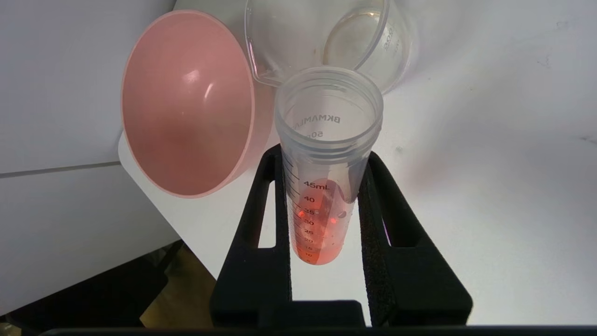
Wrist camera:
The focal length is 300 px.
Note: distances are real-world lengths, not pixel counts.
point-to-point distance the point at <48, 76>–the point at <555, 252>: 0.45 meters.
closer: the point at <316, 173> or the point at <480, 276>: The point at <316, 173>.
measured distance the point at <417, 41> to the point at <316, 173>: 0.18 meters.
viewer distance to the point at <417, 41>: 0.23 meters.
